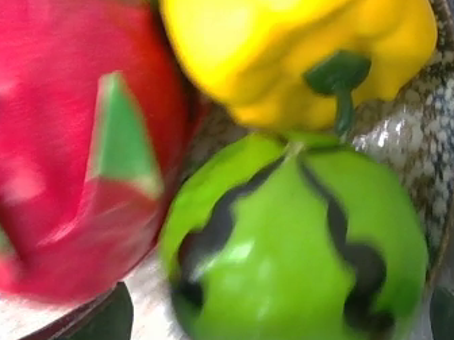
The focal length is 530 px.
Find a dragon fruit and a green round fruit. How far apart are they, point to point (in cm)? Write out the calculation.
Dragon fruit: at (22, 161), depth ≈ 13.8 cm
Green round fruit: at (291, 261), depth ≈ 13.1 cm
Offset across the image ≈ 7.5 cm
Depth offset = 13.8 - 13.1 = 0.7 cm
Total distance = sqrt(offset across the image^2 + depth offset^2) = sqrt(7.5^2 + 0.7^2) = 7.5 cm
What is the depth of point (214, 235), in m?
0.136
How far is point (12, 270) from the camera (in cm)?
15.3
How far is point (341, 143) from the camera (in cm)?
15.1
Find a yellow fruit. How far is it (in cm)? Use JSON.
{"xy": [277, 6], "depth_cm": 13.3}
